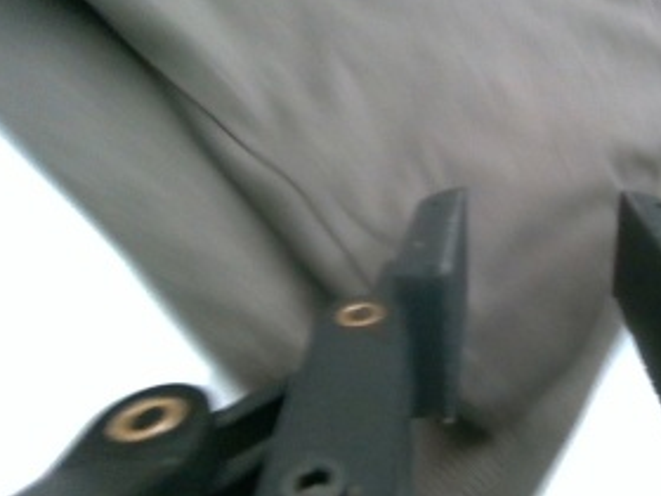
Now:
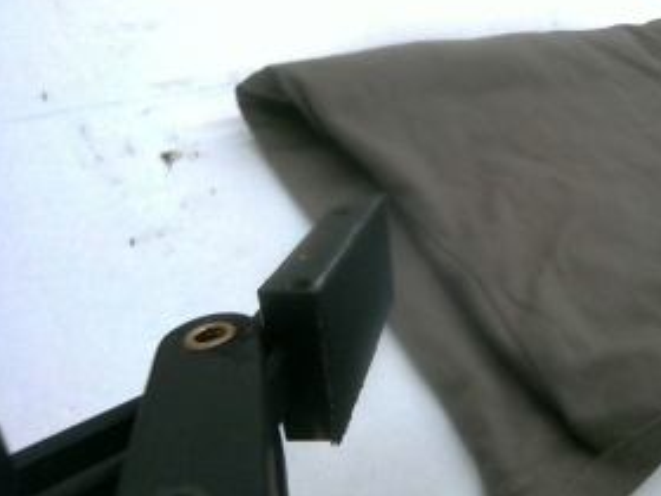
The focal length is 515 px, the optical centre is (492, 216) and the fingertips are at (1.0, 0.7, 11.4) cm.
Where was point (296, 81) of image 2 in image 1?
out of view
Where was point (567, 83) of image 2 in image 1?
out of view
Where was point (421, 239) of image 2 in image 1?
[202, 127]
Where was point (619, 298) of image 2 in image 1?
[507, 211]
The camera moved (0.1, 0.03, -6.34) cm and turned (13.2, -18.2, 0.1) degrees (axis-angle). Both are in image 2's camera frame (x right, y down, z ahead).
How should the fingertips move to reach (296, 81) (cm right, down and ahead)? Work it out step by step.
Match in image 1: out of view, so can't triangulate
Estimated depth: about 20.0 cm
Right of the camera = (x - centre x) * depth / focal length = (296 - 492) * 20.0 / 515 = -7.6 cm
Down from the camera = (y - centre y) * depth / focal length = (81 - 216) * 20.0 / 515 = -5.2 cm
From the fingertips = (right, down, depth) - fingertips = (-7.6, -5.2, 20.0) - (1.0, 0.7, 11.4) = (-8.6, -5.9, 8.6) cm
Would closing now pinch that exact spot? no
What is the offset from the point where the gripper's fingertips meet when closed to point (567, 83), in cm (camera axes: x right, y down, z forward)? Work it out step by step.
Match in image 1: out of view, so can't triangulate
Estimated depth: about 28.9 cm
Right of the camera = (x - centre x) * depth / focal length = (567 - 492) * 28.9 / 515 = 4.2 cm
Down from the camera = (y - centre y) * depth / focal length = (83 - 216) * 28.9 / 515 = -7.5 cm
From the fingertips = (right, down, depth) - fingertips = (4.2, -7.5, 28.9) - (1.0, 0.7, 11.4) = (3.2, -8.2, 17.5) cm
Would closing now pinch that exact spot? no
